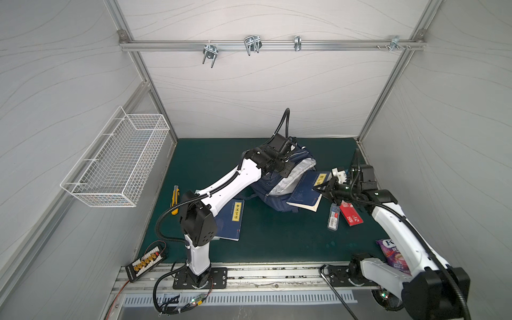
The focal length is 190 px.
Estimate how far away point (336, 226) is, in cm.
87.3
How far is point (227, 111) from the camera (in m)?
1.109
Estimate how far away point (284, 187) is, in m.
0.793
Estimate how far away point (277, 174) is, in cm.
73.6
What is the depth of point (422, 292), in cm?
41.1
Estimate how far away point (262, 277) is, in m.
0.768
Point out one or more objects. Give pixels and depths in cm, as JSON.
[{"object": "green mat", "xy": [189, 156], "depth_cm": 115.9}]
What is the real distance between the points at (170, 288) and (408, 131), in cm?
119.5
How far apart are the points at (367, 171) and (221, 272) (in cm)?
65.6
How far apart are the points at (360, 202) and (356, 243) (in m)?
0.364
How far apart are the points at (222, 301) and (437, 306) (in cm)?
63.1
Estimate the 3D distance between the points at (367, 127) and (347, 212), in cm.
57.4
